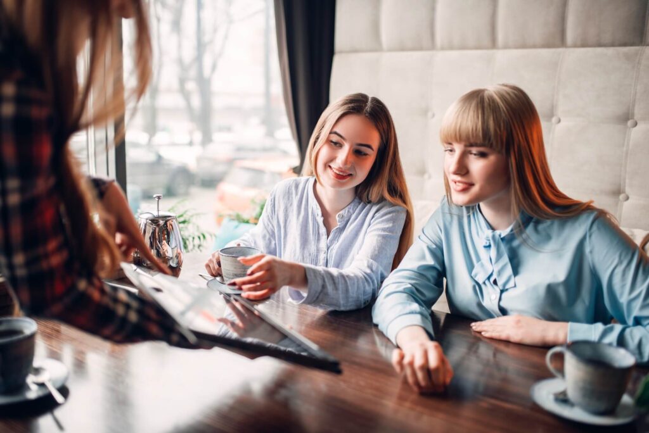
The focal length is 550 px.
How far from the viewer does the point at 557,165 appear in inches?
91.4

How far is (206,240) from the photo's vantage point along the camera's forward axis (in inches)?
126

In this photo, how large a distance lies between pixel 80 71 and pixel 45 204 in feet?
0.56

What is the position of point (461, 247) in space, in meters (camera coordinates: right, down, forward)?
(0.33, 0.08, 1.33)

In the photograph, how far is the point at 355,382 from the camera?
89cm

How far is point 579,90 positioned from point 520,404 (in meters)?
1.78

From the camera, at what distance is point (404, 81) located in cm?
267

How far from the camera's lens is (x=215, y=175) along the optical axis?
4.07 meters

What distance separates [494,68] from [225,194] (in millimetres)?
2123

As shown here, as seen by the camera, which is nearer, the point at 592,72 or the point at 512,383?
the point at 512,383

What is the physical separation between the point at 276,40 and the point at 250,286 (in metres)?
2.28

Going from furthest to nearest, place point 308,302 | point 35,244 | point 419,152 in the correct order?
point 419,152, point 308,302, point 35,244

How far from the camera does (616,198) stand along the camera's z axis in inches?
87.4

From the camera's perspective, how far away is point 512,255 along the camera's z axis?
1.25m

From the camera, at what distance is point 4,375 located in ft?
2.59

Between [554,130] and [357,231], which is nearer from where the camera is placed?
[357,231]

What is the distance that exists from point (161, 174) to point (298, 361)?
3233 mm

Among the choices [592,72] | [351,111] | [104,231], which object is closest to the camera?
[104,231]

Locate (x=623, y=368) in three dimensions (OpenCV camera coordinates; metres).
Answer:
(0.41, 0.21, 0.75)

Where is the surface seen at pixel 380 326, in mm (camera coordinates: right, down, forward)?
(114, 225, 1115)

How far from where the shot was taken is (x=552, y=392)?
0.84 meters

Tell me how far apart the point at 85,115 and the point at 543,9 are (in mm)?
2158

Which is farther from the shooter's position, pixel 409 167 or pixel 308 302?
pixel 409 167
